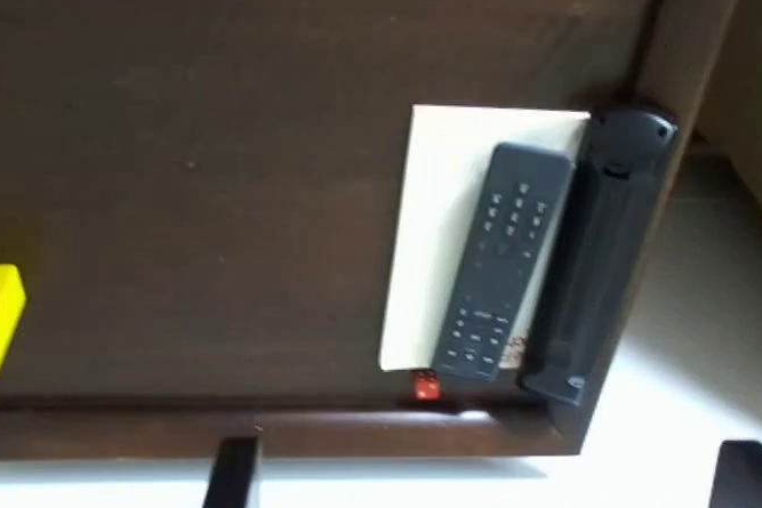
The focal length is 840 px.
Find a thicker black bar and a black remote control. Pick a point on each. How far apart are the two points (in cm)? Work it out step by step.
Thicker black bar: pixel (607, 256), depth ≈ 50.7 cm
Black remote control: pixel (506, 256), depth ≈ 51.0 cm
Offset across the image ≈ 6.0 cm
Depth offset = 51.0 - 50.7 = 0.3 cm
Straight-line distance = √(offset across the image² + depth offset²) = √(6.0² + 0.3²) = 6.0 cm
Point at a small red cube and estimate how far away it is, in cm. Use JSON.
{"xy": [427, 385], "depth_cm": 59.2}
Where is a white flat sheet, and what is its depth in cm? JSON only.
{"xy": [427, 206], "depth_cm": 51.8}
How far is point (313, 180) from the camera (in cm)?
50.7
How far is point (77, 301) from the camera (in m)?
0.546
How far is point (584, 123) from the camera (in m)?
0.488
